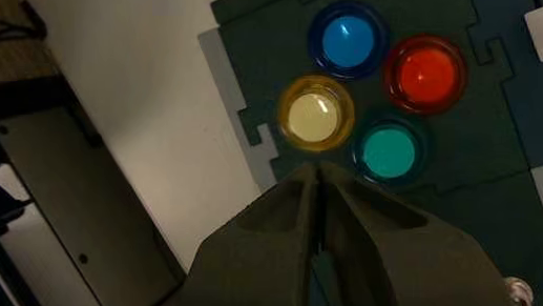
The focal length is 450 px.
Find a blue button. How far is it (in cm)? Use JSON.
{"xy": [348, 42], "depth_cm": 18.1}
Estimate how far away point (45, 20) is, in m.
0.32
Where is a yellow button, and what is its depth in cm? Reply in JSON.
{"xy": [314, 117], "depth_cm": 19.0}
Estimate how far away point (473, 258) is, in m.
0.07
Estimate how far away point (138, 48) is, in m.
0.30
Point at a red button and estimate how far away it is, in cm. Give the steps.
Location: (426, 75)
Opposite edges: (384, 74), (466, 74)
Apparent size = 466 - 384 = 82 px
True size ≈ 3.2 cm
Depth = focal length * true size / apparent size = 450 * 3.2 / 82 = 17.6 cm
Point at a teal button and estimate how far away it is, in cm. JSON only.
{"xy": [389, 151], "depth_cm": 18.3}
